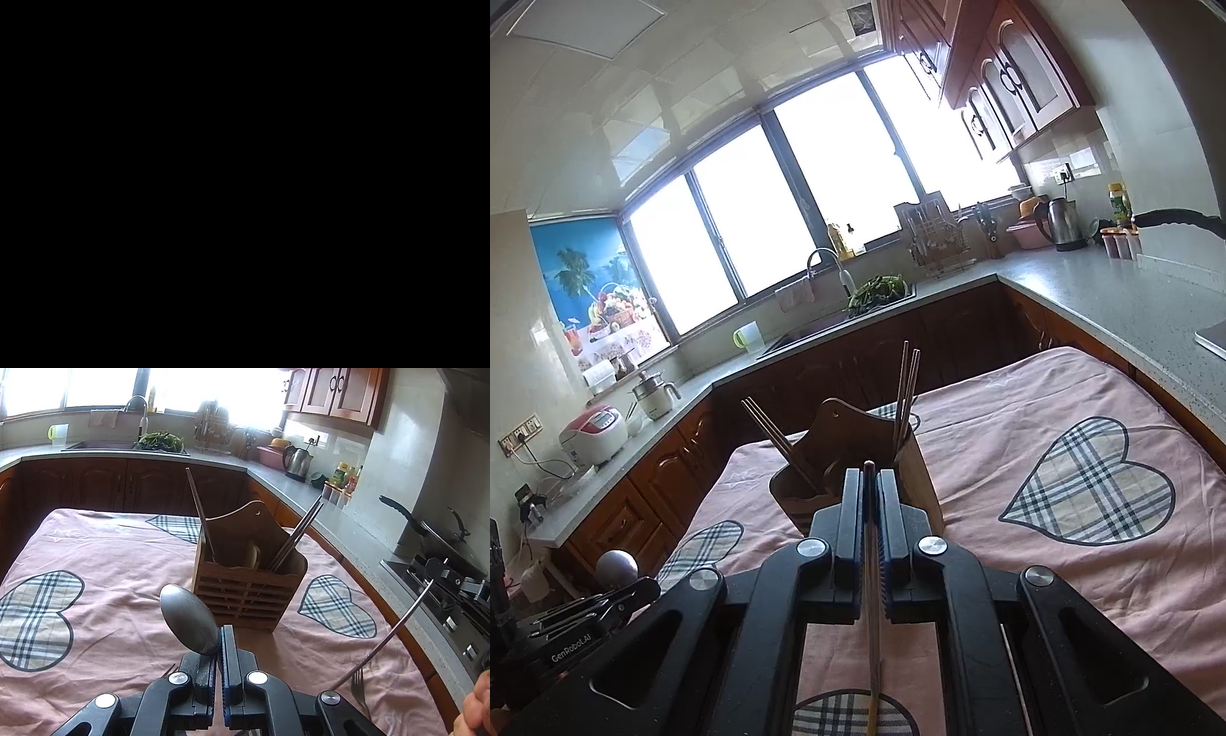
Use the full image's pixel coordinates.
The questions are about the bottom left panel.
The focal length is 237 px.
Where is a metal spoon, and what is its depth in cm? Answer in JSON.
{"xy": [189, 620], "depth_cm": 9.2}
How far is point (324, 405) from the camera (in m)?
0.967
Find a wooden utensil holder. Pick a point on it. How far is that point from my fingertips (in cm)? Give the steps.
Where the fingertips would meet: pixel (214, 633), depth ~ 13.1 cm
Wooden utensil holder: pixel (246, 593), depth ~ 31.7 cm
Ahead = object depth - fingertip depth = 31.7 - 13.1 = 18.6 cm
Right of the fingertips ~ 4.2 cm
Down from the fingertips ~ -0.6 cm
Straight-line distance = sqrt(ahead**2 + right**2 + down**2) = sqrt(18.6**2 + 4.2**2 + (-0.6)**2) = 19.1 cm
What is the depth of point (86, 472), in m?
1.124
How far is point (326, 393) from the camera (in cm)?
93.9
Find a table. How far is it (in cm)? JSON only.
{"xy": [389, 684], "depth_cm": 29.0}
